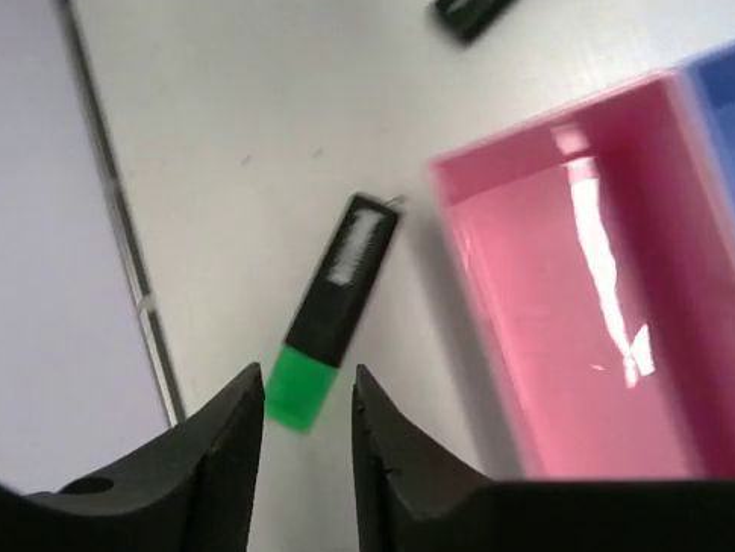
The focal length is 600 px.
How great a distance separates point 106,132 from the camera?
30.0 centimetres

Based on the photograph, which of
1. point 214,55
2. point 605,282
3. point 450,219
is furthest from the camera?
point 214,55

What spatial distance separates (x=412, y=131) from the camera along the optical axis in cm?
26.2

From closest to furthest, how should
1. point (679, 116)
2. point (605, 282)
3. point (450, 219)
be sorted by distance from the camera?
point (679, 116) → point (450, 219) → point (605, 282)

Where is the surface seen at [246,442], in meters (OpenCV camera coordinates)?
(-0.023, 0.032, 0.111)

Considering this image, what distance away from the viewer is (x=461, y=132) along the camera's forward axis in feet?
0.843

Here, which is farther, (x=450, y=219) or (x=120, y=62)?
(x=120, y=62)

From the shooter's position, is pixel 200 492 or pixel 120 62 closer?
pixel 200 492

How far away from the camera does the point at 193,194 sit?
28.6cm

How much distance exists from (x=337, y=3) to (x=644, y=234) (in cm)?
16.5

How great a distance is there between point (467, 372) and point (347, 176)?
3.94 inches

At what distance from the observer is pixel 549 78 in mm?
249

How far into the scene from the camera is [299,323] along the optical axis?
0.832ft

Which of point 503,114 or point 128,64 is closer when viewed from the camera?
point 503,114

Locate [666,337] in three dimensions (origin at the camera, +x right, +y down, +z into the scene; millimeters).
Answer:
(113, 23, 229)

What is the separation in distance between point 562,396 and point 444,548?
0.686 ft

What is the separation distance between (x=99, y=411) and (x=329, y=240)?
0.483 feet

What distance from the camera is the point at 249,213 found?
0.914 feet

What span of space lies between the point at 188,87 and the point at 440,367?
18.0cm

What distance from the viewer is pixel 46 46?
12.17 inches

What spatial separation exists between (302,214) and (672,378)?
0.166 metres

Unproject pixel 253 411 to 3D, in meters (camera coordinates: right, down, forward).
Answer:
(-0.024, 0.028, 0.122)

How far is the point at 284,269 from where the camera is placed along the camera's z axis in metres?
0.273
